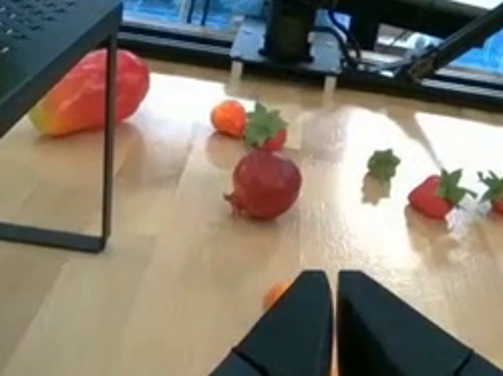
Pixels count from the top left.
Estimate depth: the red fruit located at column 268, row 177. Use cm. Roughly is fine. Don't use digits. forty-five centimetres
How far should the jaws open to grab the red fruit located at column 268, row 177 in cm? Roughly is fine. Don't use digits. four centimetres
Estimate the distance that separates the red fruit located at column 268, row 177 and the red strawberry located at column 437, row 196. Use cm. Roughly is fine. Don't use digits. fourteen centimetres
